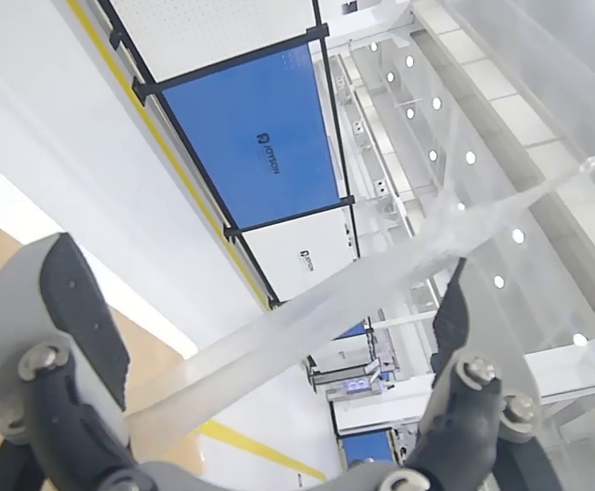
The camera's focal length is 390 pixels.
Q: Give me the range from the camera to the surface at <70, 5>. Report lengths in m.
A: 1.744
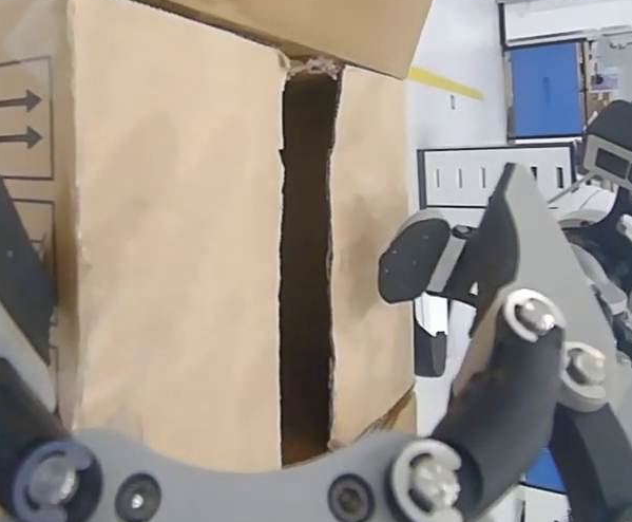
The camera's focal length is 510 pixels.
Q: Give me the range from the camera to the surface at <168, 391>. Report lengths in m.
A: 0.169
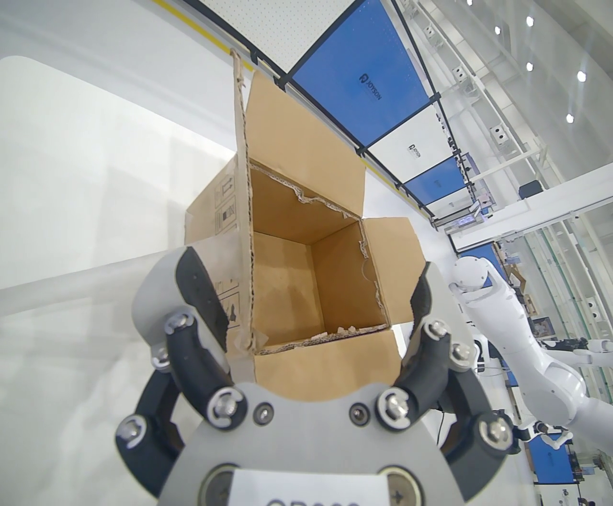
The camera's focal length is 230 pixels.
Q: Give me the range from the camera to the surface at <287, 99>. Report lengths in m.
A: 0.328
